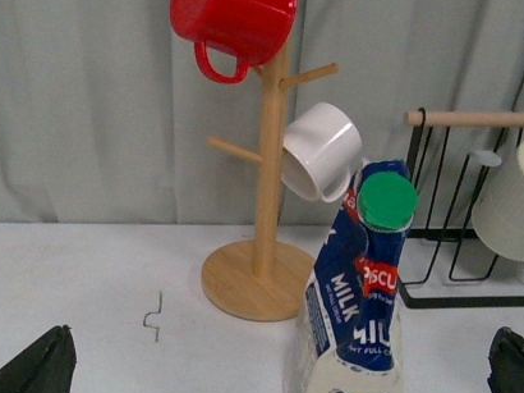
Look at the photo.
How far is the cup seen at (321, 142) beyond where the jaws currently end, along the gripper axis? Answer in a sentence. The gripper's remaining advance to be level with the cup seen at (321, 142) is 35.5 cm.
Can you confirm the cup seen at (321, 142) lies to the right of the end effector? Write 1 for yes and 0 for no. 1
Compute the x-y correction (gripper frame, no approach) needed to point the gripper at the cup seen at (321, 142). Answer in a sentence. In the end effector's frame, pointing the fingers straight at the cup seen at (321, 142) calls for a shift of 7.7 cm to the right and 9.6 cm down.
